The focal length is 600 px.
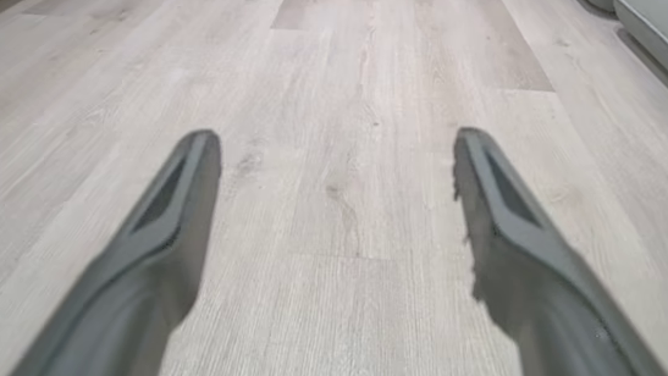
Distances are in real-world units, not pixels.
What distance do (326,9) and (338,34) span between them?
215 mm

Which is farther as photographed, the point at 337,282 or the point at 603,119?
the point at 603,119

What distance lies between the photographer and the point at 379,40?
5.210 feet

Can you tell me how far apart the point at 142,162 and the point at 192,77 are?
35.6 centimetres

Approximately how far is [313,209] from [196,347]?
0.981ft

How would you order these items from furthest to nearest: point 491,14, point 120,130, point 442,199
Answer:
point 491,14 → point 120,130 → point 442,199

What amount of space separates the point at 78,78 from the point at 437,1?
1.112 meters

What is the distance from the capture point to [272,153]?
1121 mm

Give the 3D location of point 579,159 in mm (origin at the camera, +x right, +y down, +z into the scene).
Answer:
(465, -54, 1124)

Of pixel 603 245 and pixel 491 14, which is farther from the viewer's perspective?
pixel 491 14

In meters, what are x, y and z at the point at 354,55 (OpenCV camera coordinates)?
(0.052, -0.341, 1.499)

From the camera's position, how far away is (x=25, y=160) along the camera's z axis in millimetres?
1089

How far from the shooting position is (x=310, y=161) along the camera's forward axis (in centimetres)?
110.2

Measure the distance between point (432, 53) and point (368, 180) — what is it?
606mm

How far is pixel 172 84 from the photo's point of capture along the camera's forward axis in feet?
4.395

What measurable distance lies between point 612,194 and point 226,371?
2.284 feet

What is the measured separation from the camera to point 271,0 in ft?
6.058

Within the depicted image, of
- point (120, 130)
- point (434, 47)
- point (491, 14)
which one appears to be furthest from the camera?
point (491, 14)

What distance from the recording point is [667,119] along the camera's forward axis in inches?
49.43

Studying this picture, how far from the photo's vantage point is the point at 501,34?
1636 mm

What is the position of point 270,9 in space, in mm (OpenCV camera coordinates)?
(-198, -547, 1766)

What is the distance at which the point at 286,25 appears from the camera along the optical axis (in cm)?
166.4

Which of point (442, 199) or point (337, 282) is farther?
point (442, 199)
